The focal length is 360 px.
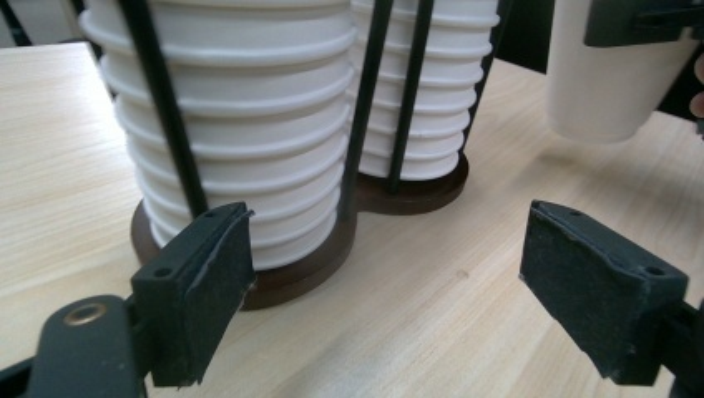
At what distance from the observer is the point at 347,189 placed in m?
0.171

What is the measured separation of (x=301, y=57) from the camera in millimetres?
102

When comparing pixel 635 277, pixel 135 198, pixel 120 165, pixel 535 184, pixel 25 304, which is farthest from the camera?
pixel 535 184

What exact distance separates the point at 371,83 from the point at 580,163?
21.9 centimetres

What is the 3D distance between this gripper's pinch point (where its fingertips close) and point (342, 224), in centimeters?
6.8

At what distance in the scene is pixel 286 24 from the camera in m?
0.097

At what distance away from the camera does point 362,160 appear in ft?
0.658

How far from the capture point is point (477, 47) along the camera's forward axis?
173 millimetres

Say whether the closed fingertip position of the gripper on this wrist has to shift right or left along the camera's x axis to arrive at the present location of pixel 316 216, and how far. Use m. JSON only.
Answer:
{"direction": "left", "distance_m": 0.025}

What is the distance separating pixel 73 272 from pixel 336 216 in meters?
0.117

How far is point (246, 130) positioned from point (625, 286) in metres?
0.101

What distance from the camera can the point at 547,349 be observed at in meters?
0.149

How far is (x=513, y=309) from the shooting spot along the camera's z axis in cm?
16.3

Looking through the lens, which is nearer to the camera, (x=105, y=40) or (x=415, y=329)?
(x=105, y=40)

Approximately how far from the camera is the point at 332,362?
0.444 feet

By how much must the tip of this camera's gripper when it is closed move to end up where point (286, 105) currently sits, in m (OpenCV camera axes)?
(-0.029, -0.036, -0.005)

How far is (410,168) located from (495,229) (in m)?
0.060

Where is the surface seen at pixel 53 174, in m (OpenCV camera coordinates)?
(-0.169, -0.014, 0.203)

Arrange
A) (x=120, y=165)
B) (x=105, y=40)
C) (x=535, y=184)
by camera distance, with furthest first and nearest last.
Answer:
(x=535, y=184)
(x=120, y=165)
(x=105, y=40)

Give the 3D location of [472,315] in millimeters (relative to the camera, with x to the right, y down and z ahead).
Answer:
(53, 51, 158)

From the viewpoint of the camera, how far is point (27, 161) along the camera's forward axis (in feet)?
0.689

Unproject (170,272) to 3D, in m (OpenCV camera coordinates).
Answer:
(-0.034, 0.014, 0.066)

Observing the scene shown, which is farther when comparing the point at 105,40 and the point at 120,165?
the point at 120,165

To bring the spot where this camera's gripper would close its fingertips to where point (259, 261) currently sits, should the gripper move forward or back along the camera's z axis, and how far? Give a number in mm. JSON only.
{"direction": "forward", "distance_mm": 33}

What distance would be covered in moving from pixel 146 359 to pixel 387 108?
5.82 inches

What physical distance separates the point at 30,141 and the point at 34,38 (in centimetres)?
127.7

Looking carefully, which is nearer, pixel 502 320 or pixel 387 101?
pixel 502 320
